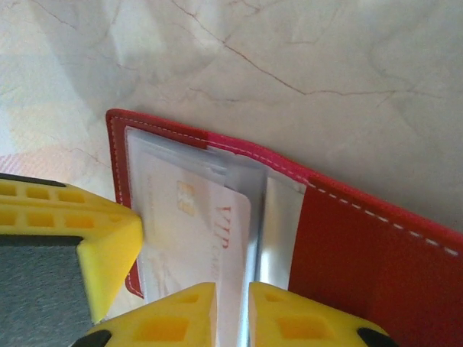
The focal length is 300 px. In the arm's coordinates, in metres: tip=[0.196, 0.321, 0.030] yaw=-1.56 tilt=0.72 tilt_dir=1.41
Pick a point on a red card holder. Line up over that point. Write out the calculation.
Red card holder: pixel (370, 259)
Spot straight below the gripper: (240, 290)
Gap right in the image: about 0.035 m
Gap up in the image: about 0.028 m
Image right, in the arm's axes = (cos(yaw), sin(yaw)) = (cos(-1.56), sin(-1.56)) = (0.011, -1.000)
Image up, in the arm's axes = (-sin(yaw), cos(yaw)) = (1.000, 0.011)
Move = gap right * image right + gap up * image up = 0.035 * (0.011, -1.000) + 0.028 * (1.000, 0.011) = (0.028, -0.035) m
Target = tip + move = (0.196, 0.321) + (0.028, -0.035) = (0.224, 0.286) m
Length of the move = sqrt(0.028^2 + (-0.035)^2) = 0.045 m
Already lined up (within 0.02 m)? 0.045 >= 0.02, so no
